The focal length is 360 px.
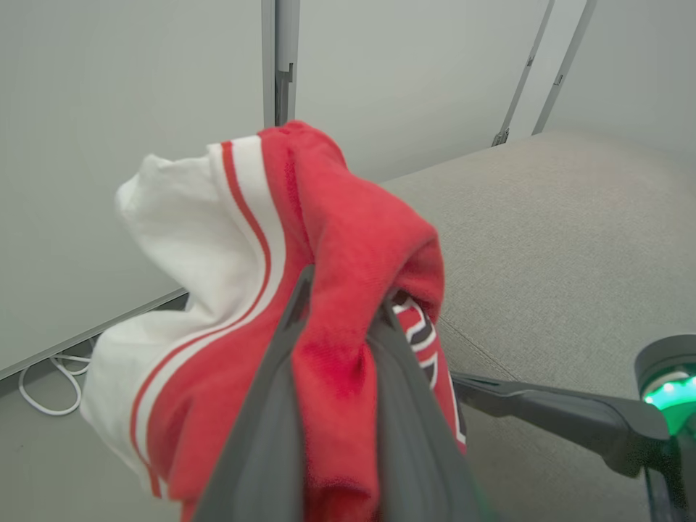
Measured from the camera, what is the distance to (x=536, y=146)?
2.819 feet

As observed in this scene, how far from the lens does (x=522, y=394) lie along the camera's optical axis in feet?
0.47

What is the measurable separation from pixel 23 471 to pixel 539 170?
1.04 m

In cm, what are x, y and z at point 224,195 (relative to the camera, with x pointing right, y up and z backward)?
(-3.7, 2.0, -10.6)

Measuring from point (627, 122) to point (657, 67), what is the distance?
0.524 ft

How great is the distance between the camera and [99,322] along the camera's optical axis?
65.5cm

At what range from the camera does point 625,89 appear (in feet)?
3.33

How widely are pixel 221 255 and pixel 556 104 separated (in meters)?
1.42

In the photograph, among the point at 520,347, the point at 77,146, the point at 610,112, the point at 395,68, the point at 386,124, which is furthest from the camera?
the point at 610,112

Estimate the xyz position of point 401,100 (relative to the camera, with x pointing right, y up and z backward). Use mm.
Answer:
(139, 417, -902)

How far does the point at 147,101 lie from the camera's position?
517 mm

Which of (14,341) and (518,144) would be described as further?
(518,144)

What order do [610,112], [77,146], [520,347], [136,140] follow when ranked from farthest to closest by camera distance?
[610,112]
[136,140]
[77,146]
[520,347]

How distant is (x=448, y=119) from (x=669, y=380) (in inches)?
43.10

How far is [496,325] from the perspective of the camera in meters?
0.39

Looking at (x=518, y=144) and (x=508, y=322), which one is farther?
(x=518, y=144)

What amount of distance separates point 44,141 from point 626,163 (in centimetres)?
112.3

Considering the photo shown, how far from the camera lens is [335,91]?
747 mm

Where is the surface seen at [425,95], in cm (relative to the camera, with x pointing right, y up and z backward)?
(21.3, 45.7, -95.7)

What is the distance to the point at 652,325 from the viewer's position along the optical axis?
15.88 inches

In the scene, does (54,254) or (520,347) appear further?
(54,254)

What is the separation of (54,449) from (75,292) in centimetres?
25.4

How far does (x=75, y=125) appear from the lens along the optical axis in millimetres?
469
